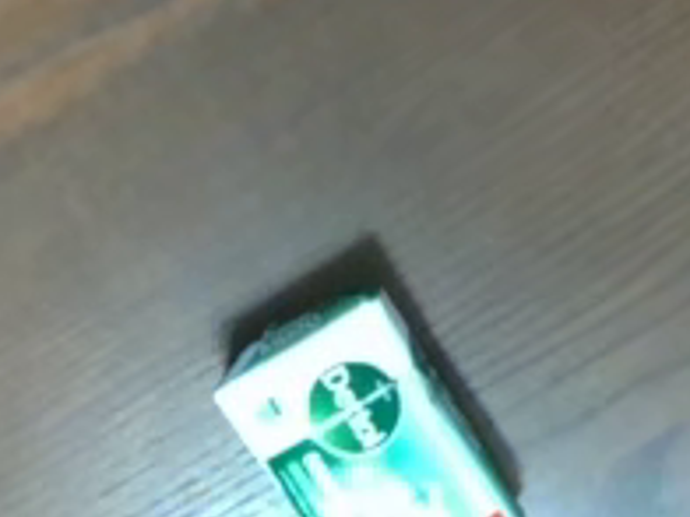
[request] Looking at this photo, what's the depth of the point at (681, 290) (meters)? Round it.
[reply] I'd say 0.35 m.
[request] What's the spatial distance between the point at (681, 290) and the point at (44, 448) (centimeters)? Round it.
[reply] approx 21 cm
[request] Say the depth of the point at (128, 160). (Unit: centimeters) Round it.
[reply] Estimated at 35 cm.
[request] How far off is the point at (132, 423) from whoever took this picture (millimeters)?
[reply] Looks like 367 mm.
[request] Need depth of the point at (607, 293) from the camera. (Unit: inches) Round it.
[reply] 14 in from the camera.
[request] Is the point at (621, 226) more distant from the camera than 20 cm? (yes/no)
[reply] Yes.
